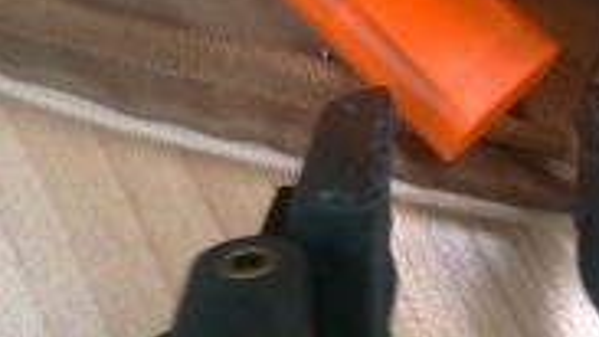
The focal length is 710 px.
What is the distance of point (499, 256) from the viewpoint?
0.392 feet

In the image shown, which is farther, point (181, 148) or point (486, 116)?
point (181, 148)

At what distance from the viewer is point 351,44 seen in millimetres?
95

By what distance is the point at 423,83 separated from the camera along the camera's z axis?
0.296 ft

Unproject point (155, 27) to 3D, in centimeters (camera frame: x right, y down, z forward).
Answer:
(-2.4, -2.5, 12.7)

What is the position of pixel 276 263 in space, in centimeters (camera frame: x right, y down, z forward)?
(-0.2, 0.9, 7.1)

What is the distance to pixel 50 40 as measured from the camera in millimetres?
126

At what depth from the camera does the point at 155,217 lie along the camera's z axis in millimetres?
128

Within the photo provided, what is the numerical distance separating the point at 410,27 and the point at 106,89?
0.059 m

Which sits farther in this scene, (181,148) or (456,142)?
(181,148)

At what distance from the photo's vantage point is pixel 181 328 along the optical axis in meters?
0.064

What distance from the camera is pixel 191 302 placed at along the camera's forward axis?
67 mm

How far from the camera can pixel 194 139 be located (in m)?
0.127

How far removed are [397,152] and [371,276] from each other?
1.90 inches

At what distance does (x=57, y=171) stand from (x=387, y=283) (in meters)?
0.072

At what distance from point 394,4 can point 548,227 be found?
0.169 feet

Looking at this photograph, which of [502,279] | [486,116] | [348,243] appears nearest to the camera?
[348,243]

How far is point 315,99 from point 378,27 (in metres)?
0.031

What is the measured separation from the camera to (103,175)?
0.429ft

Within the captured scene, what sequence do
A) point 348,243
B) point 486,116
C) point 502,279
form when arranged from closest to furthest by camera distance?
point 348,243 → point 486,116 → point 502,279

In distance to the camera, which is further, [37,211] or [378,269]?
[37,211]

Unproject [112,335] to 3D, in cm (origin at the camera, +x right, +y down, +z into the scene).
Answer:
(-2.9, 2.7, 12.4)

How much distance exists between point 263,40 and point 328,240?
0.062 metres
